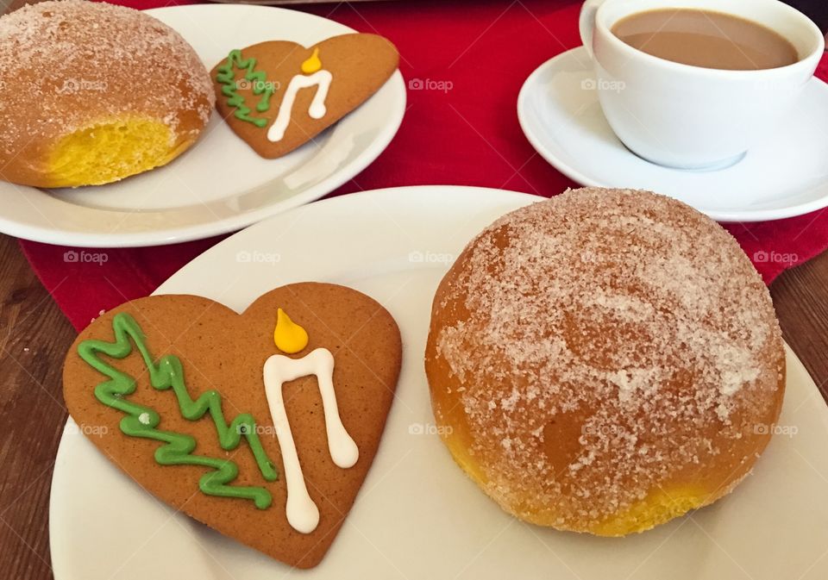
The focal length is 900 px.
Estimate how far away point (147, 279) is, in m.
0.301
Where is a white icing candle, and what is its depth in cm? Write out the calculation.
Location: (287, 445)
Edges: (303, 357), (310, 533)
Apparent size = √((310 - 303)² + (533 - 357)²) = 176 px
Actual size ≈ 4.8 cm
Depth = focal length × actual size / apparent size = 900 × 4.8 / 176 = 24.5 cm
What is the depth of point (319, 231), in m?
0.294
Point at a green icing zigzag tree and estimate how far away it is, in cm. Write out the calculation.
Location: (188, 408)
Edges: (88, 339), (271, 502)
Apparent size = √((271 - 88)² + (502 - 339)²) = 245 px
Actual size ≈ 6.6 cm
Depth = focal length × actual size / apparent size = 900 × 6.6 / 245 = 24.2 cm
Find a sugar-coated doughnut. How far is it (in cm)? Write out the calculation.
Location: (604, 361)
Edges: (428, 348), (782, 374)
Apparent size = √((782 - 428)² + (374 - 348)²) = 355 px
Actual size ≈ 8.8 cm
Depth = focal length × actual size / apparent size = 900 × 8.8 / 355 = 22.3 cm
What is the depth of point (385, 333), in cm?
27.0
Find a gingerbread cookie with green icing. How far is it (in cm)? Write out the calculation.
Location: (242, 407)
Edges: (64, 381), (382, 427)
Apparent size = √((382 - 64)² + (427 - 381)²) = 321 px
Actual size ≈ 8.9 cm
Depth = focal length × actual size / apparent size = 900 × 8.9 / 321 = 25.0 cm
